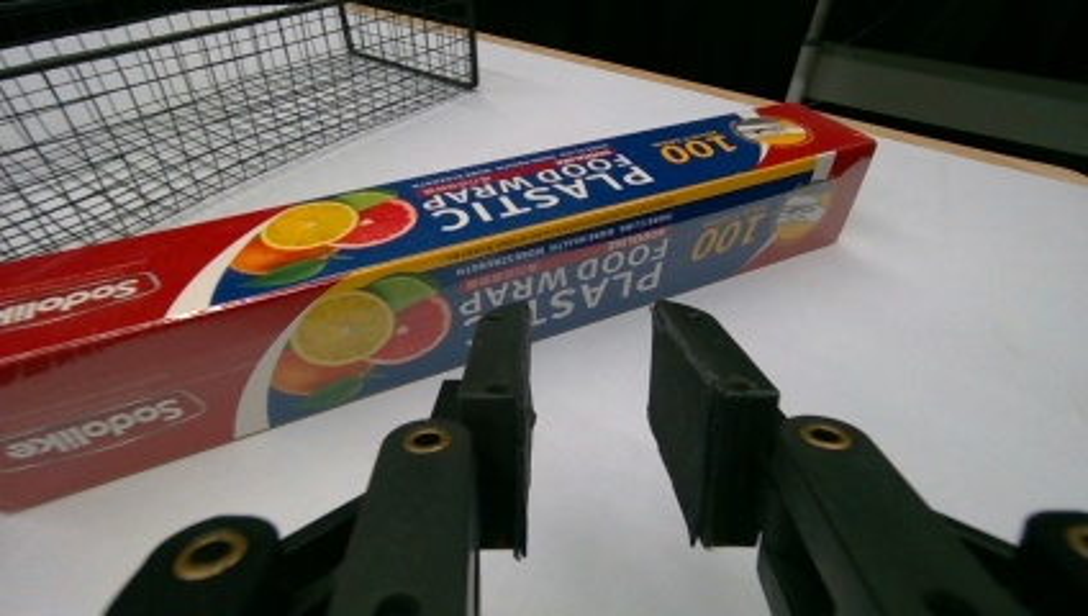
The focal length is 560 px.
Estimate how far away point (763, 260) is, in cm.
25.6
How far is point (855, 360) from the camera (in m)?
0.22
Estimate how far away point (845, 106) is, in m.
1.47
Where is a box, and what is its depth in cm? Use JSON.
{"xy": [191, 334], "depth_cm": 15.5}
